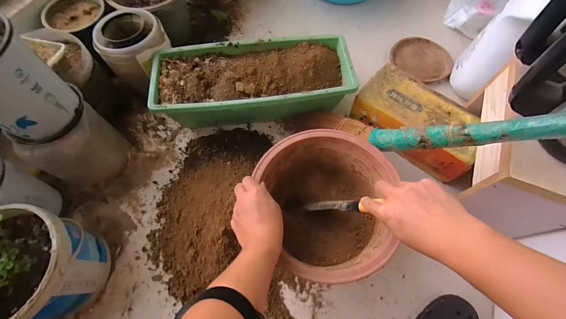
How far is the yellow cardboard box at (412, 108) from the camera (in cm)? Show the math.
Endpoints: (361, 88), (474, 160)
True span: about 34.5 cm
Span in the image = sqrt((474 - 361)^2 + (160 - 88)^2) = 134 px
Focal length: about 260 px
Depth = focal length * true span / span in the image = 260 * 34.5 / 134 = 66.9 cm
